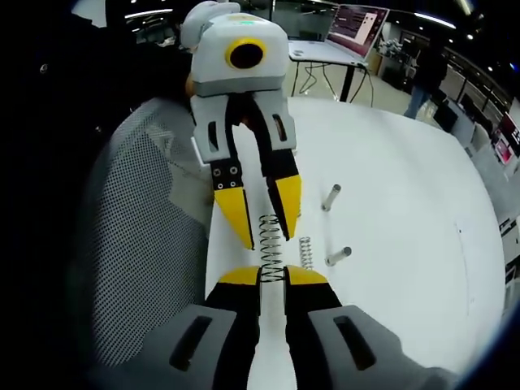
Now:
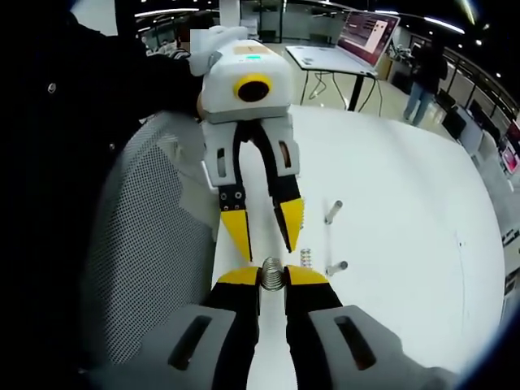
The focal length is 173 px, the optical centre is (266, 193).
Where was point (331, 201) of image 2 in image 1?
[328, 186]
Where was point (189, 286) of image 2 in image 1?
[183, 283]
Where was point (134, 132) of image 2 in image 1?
[122, 120]
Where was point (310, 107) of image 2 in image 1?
[302, 97]
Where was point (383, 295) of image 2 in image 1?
[388, 283]
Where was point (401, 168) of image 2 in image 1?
[396, 155]
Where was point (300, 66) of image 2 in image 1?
[290, 57]
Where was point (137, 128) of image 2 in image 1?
[126, 116]
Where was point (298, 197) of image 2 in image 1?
[296, 173]
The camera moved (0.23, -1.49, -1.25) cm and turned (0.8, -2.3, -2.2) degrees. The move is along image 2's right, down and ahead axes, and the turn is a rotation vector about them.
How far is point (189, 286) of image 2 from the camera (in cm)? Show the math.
In image 1: (183, 283)
Lens distortion: too large to triangulate
Depth by eye ≈ 22.5 cm
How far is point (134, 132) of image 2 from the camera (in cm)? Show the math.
In image 1: (122, 120)
Lens distortion: too large to triangulate
Depth by eye ≈ 17.3 cm
